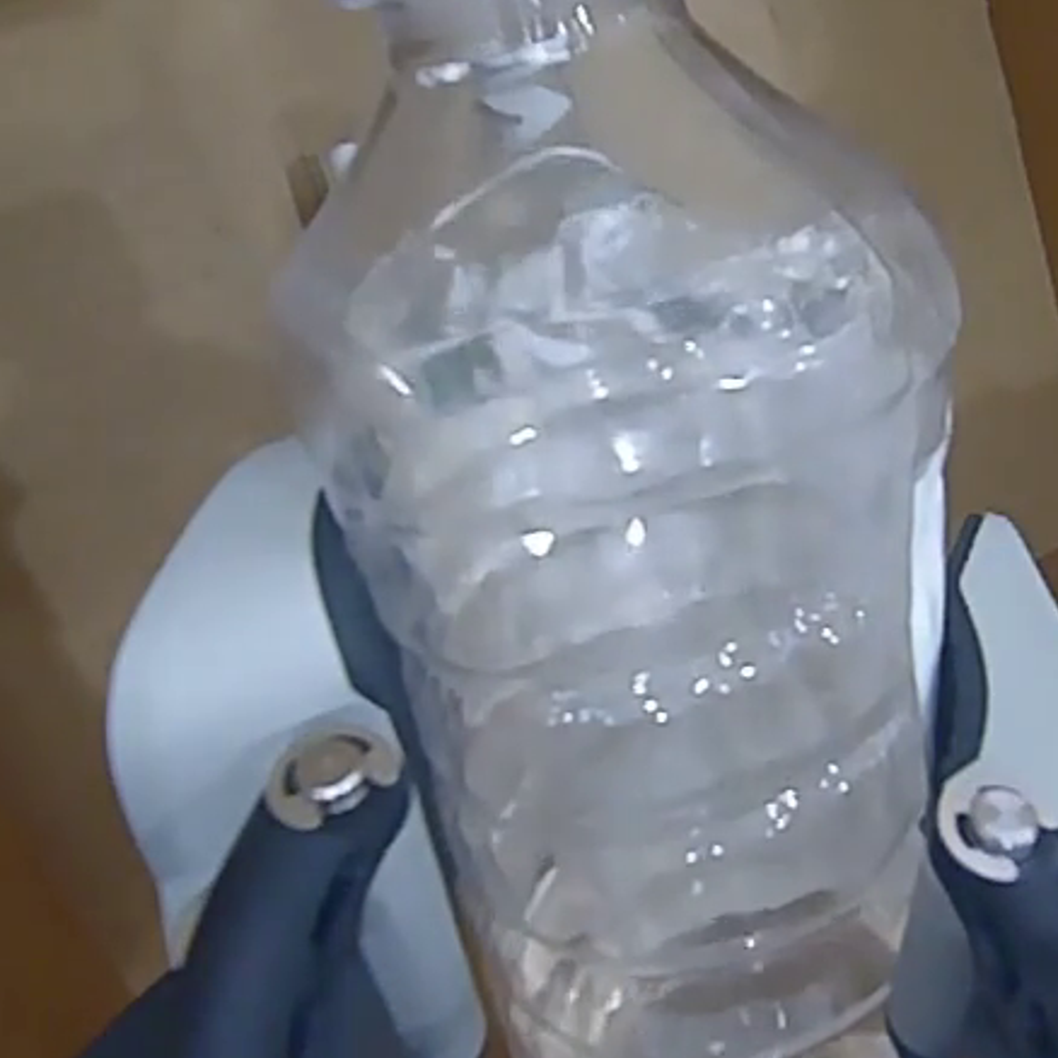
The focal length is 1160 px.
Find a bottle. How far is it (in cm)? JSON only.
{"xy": [612, 334], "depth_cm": 8.8}
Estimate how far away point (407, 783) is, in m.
0.092
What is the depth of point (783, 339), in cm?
9.1
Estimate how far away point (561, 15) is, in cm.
9.1
